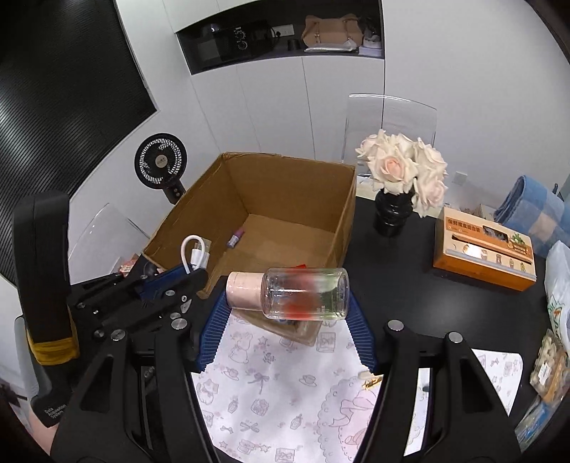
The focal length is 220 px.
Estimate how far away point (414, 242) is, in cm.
47.3
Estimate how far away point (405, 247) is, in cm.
47.2
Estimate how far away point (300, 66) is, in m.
0.94
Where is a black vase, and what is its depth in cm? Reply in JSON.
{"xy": [394, 214], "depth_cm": 43.7}
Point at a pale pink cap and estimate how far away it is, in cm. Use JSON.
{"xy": [244, 290], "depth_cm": 10.1}
